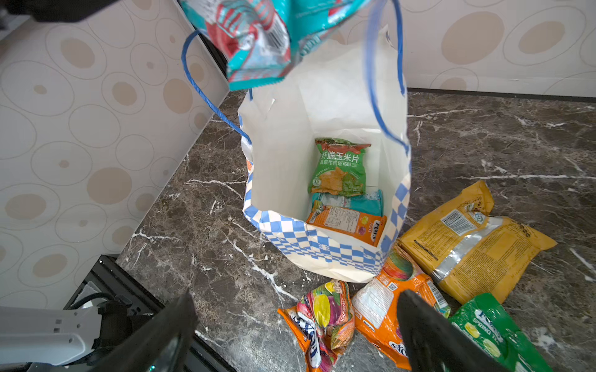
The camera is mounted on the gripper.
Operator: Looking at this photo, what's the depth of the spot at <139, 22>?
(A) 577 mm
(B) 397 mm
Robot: A
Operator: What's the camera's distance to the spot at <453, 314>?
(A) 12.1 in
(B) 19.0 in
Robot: A
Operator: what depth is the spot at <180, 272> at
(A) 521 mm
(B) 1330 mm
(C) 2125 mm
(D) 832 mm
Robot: A
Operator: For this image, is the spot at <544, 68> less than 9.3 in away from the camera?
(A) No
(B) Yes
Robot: A
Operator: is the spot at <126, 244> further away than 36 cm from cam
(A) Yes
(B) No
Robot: A
